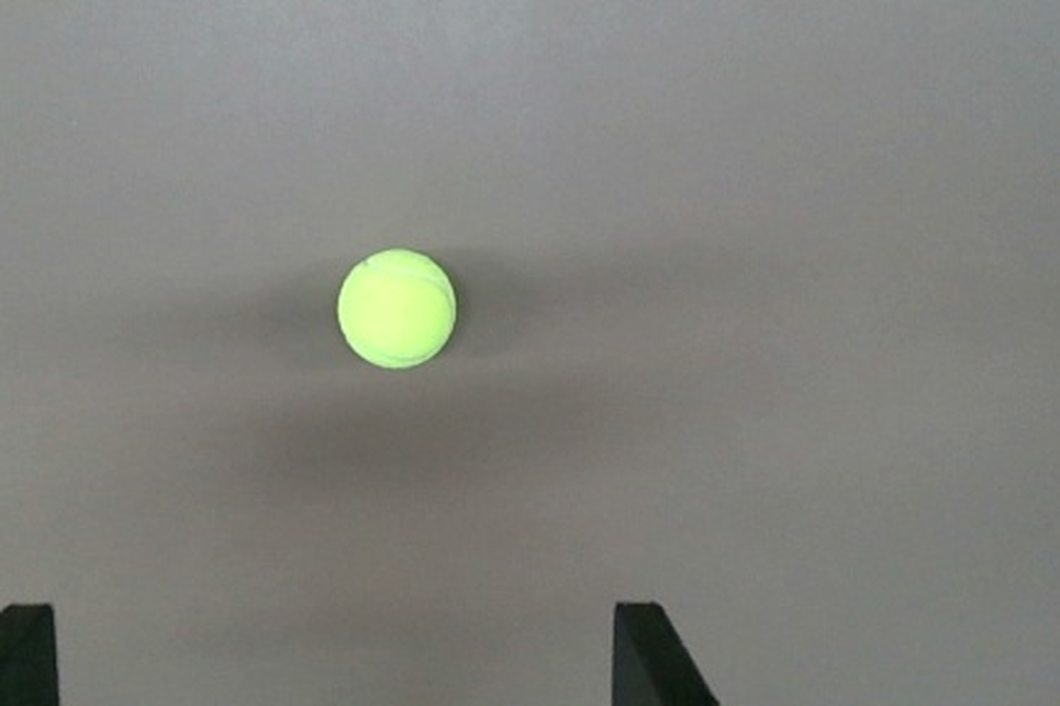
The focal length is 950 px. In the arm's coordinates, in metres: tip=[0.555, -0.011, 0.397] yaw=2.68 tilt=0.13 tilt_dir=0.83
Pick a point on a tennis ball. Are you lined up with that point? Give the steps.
Tennis ball: pixel (398, 293)
Going straight down, the gripper lands at: (404, 228)
Gap right in the picture: about 0.000 m
Gap up in the picture: about -0.019 m
Picture right, in the arm's axes = (cos(yaw), sin(yaw)) = (cos(2.68), sin(2.68)) = (-0.895, 0.445)
Picture up, in the arm's axes = (-sin(yaw), cos(yaw)) = (-0.445, -0.895)
Move = gap right * picture right + gap up * picture up = 0.000 * (-0.895, 0.445) + (-0.019) * (-0.445, -0.895) = (0.008, 0.017) m
Goal = tip + move = (0.555, -0.011) + (0.008, 0.017) = (0.563, 0.006) m
Distance to move = sqrt(0.008^2 + 0.017^2) = 0.019 m
Lined up (within 0.02 m)? 0.019 < 0.02, so yes
